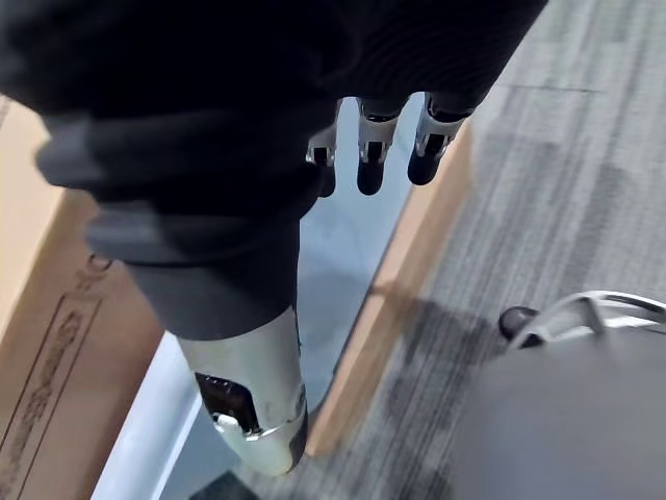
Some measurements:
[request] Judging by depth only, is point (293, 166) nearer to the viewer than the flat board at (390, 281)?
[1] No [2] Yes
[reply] 2
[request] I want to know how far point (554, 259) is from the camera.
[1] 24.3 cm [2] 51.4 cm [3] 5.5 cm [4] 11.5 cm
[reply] 2
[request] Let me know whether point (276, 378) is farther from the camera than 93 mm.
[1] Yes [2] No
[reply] 2
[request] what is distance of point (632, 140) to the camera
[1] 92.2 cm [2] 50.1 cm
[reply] 2
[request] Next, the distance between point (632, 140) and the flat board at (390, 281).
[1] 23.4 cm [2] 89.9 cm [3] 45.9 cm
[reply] 3
